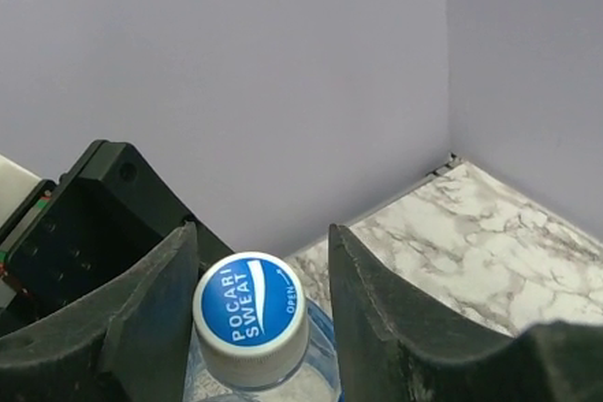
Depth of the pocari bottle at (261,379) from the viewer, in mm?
134
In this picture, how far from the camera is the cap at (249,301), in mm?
135
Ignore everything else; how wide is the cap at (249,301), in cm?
2.7
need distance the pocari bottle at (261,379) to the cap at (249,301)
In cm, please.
2.0
